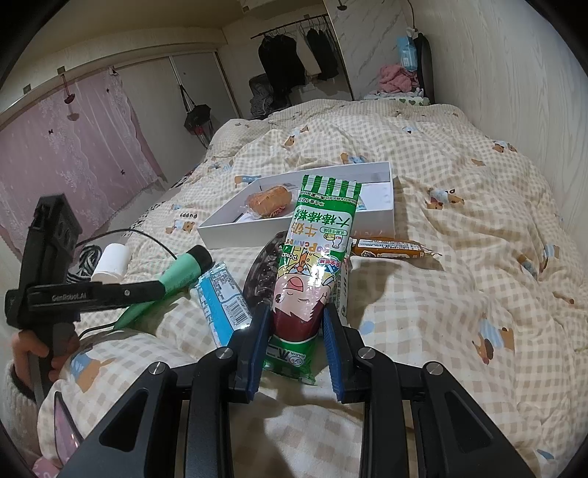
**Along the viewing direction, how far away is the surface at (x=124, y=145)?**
around 1.219 metres

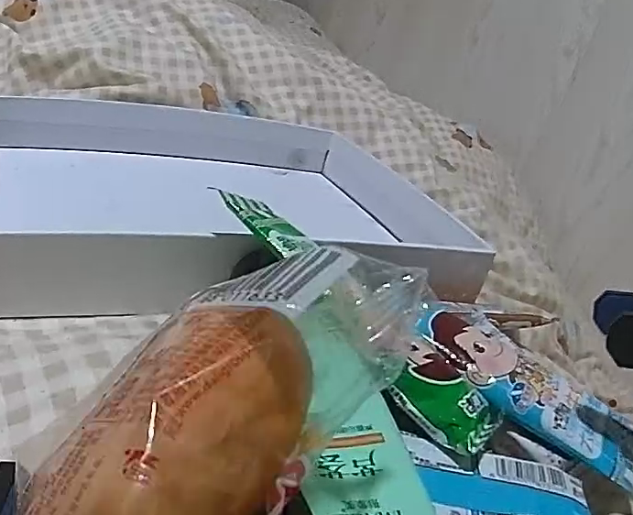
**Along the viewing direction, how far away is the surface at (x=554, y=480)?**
around 0.166 metres

